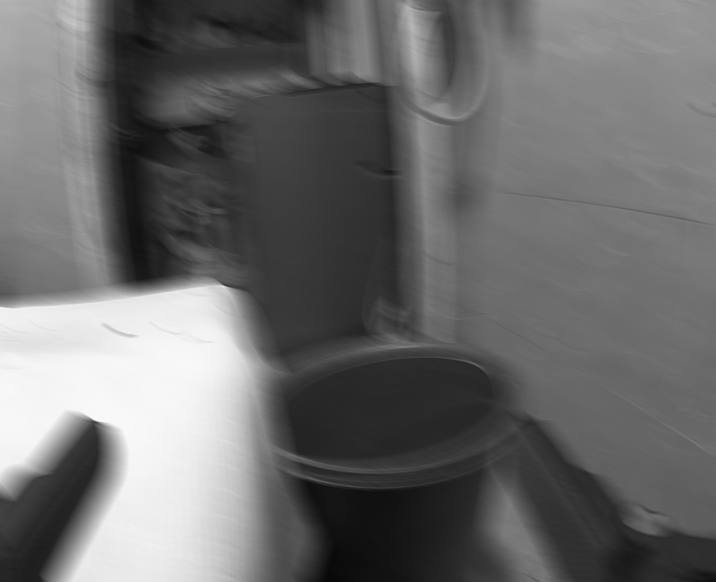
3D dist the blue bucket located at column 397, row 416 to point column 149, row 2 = 217.7 cm
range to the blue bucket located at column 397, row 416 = 56.3 cm
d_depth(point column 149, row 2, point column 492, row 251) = 71.2 cm
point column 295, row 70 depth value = 205.7 cm
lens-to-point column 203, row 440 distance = 24.1 cm
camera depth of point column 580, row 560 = 6.8 cm
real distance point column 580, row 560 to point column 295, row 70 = 231.4 cm
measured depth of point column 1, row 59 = 63.7 cm
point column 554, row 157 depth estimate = 75.2 cm
